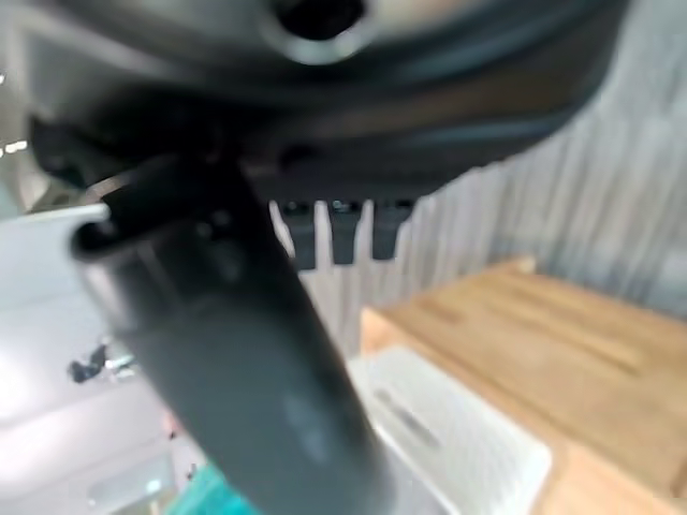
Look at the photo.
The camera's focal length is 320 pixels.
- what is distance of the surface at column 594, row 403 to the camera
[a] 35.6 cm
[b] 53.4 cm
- a
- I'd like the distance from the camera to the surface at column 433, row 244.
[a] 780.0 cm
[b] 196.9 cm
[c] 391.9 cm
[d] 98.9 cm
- d
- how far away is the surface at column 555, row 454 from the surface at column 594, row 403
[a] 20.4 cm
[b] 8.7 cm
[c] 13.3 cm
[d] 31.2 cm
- b
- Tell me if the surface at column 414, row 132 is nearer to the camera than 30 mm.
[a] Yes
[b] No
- b
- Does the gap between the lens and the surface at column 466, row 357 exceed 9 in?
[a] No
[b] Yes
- b
